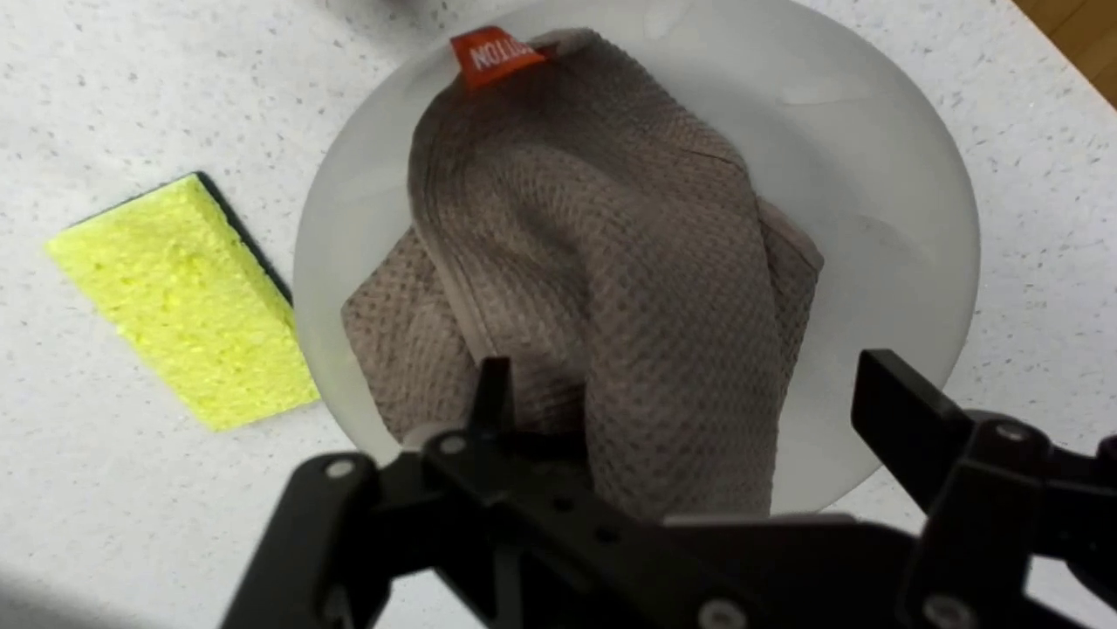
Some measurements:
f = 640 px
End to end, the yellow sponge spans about 10.9 cm.
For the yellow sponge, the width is 7.2 cm.
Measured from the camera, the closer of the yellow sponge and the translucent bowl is the translucent bowl.
